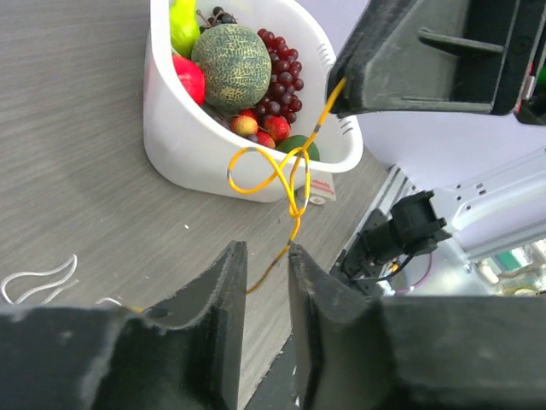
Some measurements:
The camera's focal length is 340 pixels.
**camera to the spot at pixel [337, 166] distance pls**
about 40.3 centimeters

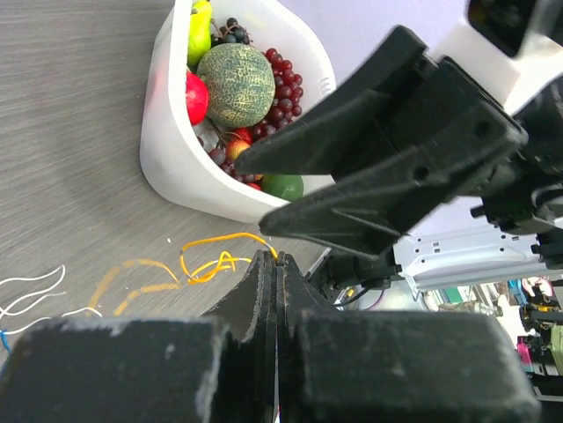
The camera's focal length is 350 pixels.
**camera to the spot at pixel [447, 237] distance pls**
about 53.0 centimeters

